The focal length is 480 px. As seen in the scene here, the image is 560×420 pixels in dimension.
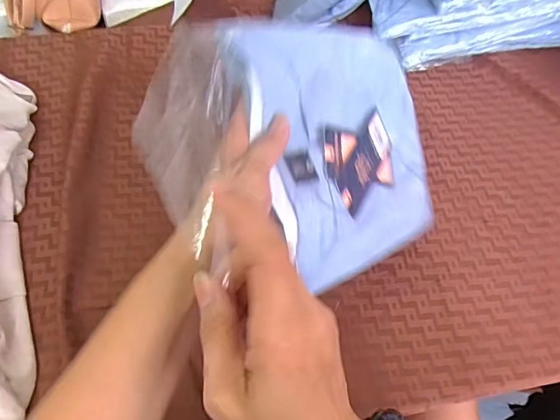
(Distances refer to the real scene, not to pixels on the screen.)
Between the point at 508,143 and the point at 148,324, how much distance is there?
517 mm

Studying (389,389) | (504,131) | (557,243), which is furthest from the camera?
(504,131)

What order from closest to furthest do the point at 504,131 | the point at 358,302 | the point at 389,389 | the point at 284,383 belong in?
the point at 284,383
the point at 389,389
the point at 358,302
the point at 504,131

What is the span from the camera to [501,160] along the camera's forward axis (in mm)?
596

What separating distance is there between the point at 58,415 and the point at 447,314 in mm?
368

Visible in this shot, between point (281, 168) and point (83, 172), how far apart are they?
286mm

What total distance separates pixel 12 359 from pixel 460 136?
55.2 centimetres

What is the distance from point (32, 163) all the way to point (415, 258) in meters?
0.437

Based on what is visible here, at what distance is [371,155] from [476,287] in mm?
193

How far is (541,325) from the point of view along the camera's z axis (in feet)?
1.608

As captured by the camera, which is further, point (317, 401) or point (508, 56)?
point (508, 56)

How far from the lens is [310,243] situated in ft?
1.155

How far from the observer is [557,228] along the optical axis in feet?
1.800

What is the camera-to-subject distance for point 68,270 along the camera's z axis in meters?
0.466

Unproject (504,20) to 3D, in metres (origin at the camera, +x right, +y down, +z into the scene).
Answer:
(0.283, -0.240, 0.605)

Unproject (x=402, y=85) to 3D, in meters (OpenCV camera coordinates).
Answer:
(0.128, -0.131, 0.503)

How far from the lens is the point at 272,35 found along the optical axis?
0.342m

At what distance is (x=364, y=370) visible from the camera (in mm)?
450

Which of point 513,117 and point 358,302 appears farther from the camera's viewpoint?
point 513,117

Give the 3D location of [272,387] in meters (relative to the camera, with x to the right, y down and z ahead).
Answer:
(-0.004, 0.080, 0.216)

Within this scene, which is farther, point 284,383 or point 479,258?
point 479,258

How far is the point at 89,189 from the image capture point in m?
0.530

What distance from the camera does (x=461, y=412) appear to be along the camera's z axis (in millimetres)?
530
